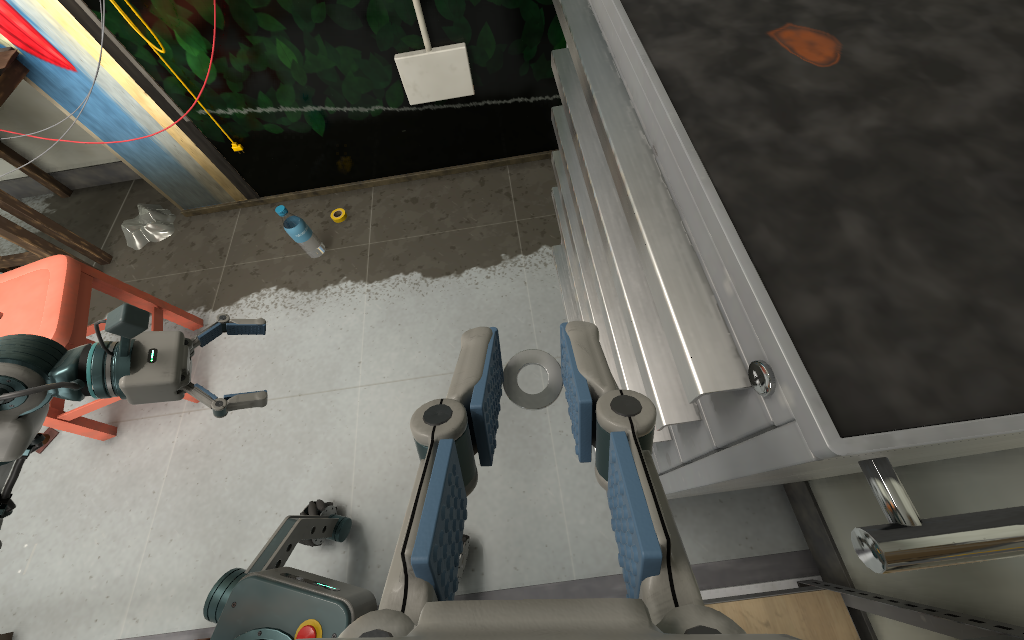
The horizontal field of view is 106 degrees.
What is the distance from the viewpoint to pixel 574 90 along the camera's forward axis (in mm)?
551

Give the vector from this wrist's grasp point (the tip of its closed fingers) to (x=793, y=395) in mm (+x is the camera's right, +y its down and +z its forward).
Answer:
(146, 22, 76)

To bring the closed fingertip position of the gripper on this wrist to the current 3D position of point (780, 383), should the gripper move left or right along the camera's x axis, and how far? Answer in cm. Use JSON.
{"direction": "right", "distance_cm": 14.6}

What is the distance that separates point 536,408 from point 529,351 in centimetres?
2.3

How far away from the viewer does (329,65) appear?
4.153 ft

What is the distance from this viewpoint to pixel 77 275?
3.426 feet

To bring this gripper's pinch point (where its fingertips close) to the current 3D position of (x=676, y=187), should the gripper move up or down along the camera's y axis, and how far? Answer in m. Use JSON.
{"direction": "up", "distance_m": 0.127}

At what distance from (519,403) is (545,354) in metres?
0.022

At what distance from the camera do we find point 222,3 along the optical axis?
1093 mm

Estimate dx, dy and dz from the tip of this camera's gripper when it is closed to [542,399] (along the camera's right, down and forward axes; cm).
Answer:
(0.5, 1.1, 1.3)

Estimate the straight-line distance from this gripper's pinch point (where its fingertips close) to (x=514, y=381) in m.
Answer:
0.018

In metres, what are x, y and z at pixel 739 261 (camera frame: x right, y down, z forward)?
(0.143, -0.037, 0.243)

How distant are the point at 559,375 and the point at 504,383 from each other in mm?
22

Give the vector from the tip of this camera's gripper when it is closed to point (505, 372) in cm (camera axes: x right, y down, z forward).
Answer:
(-0.9, 0.2, 1.8)

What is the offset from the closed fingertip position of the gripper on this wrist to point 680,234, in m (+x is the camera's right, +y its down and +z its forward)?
(0.127, -0.087, 0.172)

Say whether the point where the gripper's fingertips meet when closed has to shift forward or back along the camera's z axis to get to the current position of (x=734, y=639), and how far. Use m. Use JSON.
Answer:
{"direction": "back", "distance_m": 0.089}

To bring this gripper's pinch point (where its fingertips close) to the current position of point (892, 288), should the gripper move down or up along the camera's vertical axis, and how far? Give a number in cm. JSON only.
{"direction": "up", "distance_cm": 3.8}

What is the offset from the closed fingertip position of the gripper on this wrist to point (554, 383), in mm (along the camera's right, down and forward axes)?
(10, 5, 15)

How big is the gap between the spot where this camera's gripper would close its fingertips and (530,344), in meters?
1.155

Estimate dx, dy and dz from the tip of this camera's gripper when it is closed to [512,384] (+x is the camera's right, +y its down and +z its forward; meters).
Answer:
(-0.007, 0.006, 0.016)
